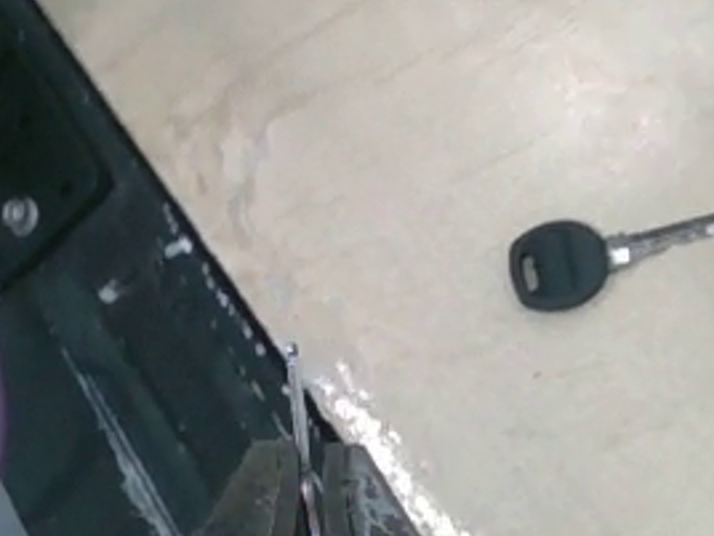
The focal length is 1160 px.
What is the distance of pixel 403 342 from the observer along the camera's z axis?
36.4 centimetres

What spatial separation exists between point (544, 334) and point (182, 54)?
181mm

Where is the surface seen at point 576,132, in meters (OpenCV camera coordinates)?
(0.067, -0.041, 0.355)

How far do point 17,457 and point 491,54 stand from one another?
8.56 inches

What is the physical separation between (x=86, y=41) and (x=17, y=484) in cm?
17.4

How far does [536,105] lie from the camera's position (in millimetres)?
364

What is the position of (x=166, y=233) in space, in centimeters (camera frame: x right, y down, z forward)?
(-6.8, -1.2, 41.2)

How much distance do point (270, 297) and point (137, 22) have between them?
0.133 m

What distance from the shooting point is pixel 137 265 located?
0.414 m

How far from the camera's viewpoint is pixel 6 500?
0.410 metres

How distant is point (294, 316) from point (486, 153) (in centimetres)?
8.2

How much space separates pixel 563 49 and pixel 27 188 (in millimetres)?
207

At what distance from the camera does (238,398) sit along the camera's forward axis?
15.02 inches

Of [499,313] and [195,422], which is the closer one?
[499,313]

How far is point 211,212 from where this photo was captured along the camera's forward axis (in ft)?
1.343

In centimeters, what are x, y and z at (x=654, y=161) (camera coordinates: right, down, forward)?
(8.7, -3.1, 34.2)

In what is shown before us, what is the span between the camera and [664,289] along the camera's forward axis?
33.2 cm

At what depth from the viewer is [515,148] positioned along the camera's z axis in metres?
0.363

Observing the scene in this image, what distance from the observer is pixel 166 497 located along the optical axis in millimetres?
384
